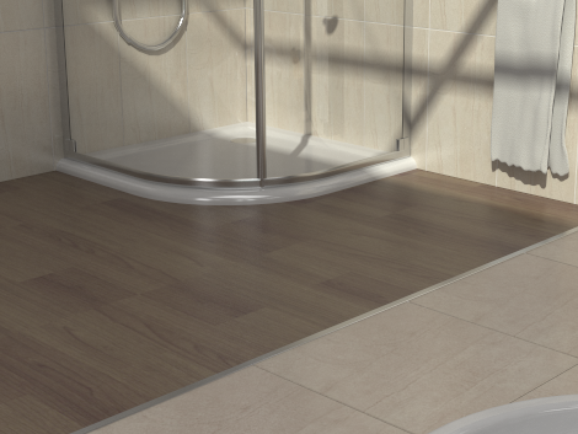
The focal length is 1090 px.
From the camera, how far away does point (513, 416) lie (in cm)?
204

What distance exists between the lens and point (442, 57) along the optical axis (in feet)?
12.1

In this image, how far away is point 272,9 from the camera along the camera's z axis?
3.33 metres

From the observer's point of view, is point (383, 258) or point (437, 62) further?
point (437, 62)

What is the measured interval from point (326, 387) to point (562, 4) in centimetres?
159

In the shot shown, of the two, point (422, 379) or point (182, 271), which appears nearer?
point (422, 379)

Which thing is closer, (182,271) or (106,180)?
(182,271)

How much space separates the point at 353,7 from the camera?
3.51 meters

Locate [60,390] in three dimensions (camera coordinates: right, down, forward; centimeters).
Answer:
(-45, 34, 221)

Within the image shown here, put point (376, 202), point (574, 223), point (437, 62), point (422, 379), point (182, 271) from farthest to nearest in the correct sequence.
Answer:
point (437, 62)
point (376, 202)
point (574, 223)
point (182, 271)
point (422, 379)

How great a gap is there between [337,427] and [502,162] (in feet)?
5.77

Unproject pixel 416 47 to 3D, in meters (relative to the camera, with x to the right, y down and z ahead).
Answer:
(0.44, -0.59, 3.75)

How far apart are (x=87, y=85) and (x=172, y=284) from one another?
1171 mm

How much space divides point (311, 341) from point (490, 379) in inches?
16.4

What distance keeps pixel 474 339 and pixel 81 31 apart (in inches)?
74.2

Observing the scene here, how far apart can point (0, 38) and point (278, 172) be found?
3.38 ft

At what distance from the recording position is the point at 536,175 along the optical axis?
3496 millimetres

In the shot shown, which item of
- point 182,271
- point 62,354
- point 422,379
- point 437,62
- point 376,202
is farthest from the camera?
point 437,62

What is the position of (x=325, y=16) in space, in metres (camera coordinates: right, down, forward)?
(0.12, -0.63, 3.43)

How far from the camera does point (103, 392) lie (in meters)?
2.20

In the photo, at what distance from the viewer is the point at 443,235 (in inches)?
123

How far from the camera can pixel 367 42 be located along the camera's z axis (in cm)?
359

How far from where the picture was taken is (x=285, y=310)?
260 cm
